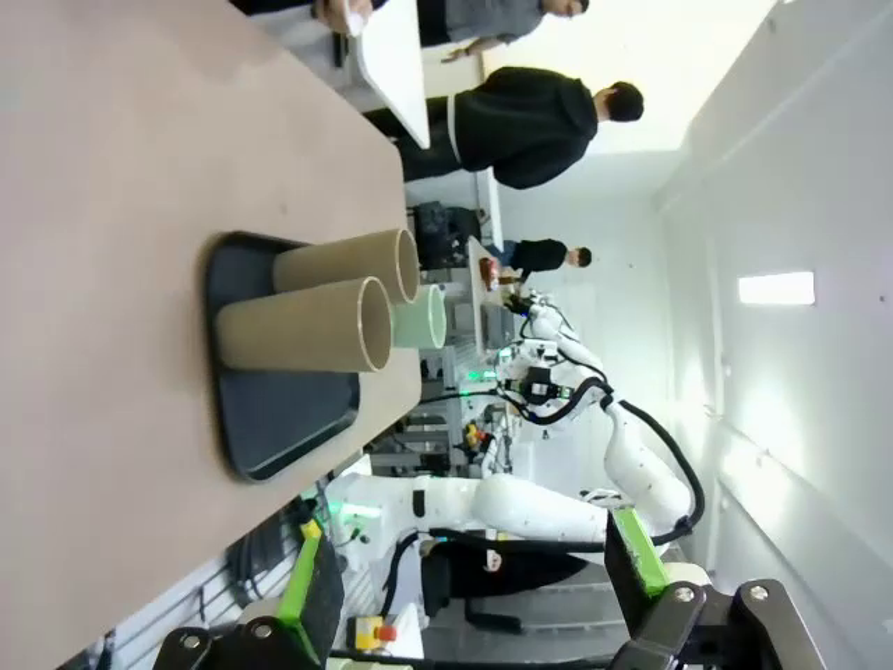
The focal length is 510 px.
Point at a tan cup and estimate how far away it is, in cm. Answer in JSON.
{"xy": [332, 327], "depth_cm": 42.0}
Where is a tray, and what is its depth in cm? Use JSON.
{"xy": [274, 415], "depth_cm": 55.4}
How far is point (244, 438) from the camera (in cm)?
49.3
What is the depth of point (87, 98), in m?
0.29
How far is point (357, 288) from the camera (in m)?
0.43
